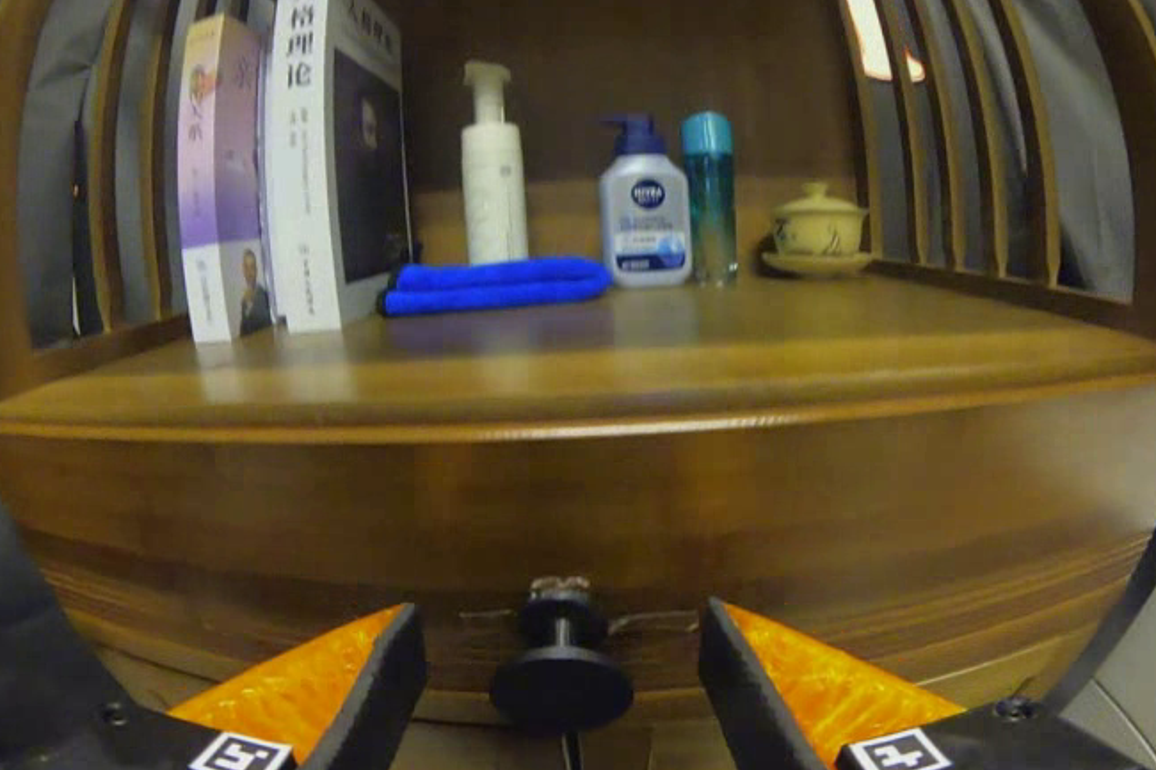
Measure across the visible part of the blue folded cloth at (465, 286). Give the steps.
Actual size ≈ 13.5 cm
Endpoints: (387, 293), (608, 275)
Apparent size = sqrt((608 - 387)^2 + (293 - 275)^2) = 222 px
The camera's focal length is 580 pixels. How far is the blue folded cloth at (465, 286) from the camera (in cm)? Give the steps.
Depth = focal length * actual size / apparent size = 580 * 13.5 / 222 = 35.3 cm
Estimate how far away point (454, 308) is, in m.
0.34
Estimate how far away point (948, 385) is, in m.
0.15
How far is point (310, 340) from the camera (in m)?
0.27
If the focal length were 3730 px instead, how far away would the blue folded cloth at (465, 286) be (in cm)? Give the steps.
Depth = focal length * actual size / apparent size = 3730 * 13.5 / 222 = 226.8 cm
